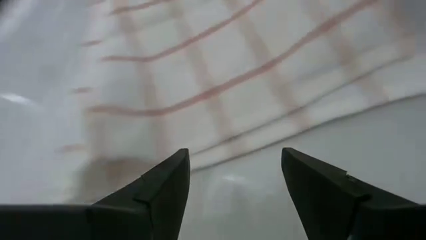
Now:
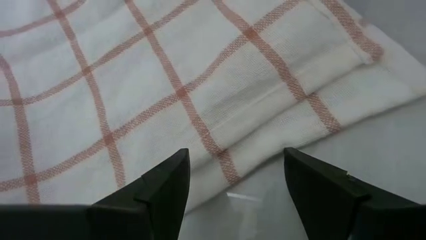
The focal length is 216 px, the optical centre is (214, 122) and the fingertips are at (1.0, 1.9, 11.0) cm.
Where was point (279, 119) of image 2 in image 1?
[341, 90]
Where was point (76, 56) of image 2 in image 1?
[184, 29]
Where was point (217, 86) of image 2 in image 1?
[296, 64]
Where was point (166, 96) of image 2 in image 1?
[254, 68]
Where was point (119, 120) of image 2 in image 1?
[215, 81]
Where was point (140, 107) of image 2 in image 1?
[232, 74]
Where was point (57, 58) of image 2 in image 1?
[170, 28]
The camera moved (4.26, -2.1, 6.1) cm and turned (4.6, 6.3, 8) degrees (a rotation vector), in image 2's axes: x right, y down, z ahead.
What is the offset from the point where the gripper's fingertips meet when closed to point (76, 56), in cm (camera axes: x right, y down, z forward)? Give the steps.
Same point in image 1: (184, 29)
Lens distortion: small
Without the rotation = (184, 29) rotated by (-4.6, -6.3, -8) degrees = (149, 54)
Parallax in x = 149 - 76 = 73 px
Pixels from centre = 149 - 214 = -65 px
Depth = (focal length × move right - pixels from centre × move ahead) / parallax = (216 × 4.26 - (-65) × 6.1) / 73 = (920.16 - (-396.5)) / 73 = 1316.66 / 73 = 18.0 cm
Right of the camera ≈ -11.6 cm
Down from the camera ≈ -5.6 cm
From the fingertips = (right, down, depth) - fingertips = (-11.6, -5.6, 18.0) - (1.0, 1.9, 11.0) = (-12.6, -7.5, 7.0) cm
Would closing now pinch that exact spot? no
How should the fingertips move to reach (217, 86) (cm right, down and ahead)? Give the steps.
Same point in image 1: (296, 64)
Lens distortion: small
Without the rotation = (296, 64) rotated by (-4.6, -6.3, -8) degrees = (261, 75)
Parallax in x = 261 - 217 = 44 px
Pixels from centre = 261 - 214 = 47 px
Depth = (focal length × move right - pixels from centre × move ahead) / parallax = (216 × 4.26 - 47 × 6.1) / 44 = (920.16 - 286.7) / 44 = 633.46 / 44 = 14.4 cm
Right of the camera = (x - centre x) × depth / focal length = (217 - 214) × 14.4 / 216 = 0.2 cm
Down from the camera = (y - centre y) × depth / focal length = (86 - 122) × 14.4 / 216 = -2.4 cm
From the fingertips = (right, down, depth) - fingertips = (0.2, -2.4, 14.4) - (1.0, 1.9, 11.0) = (-0.8, -4.3, 3.4) cm
Would closing now pinch that exact spot? no
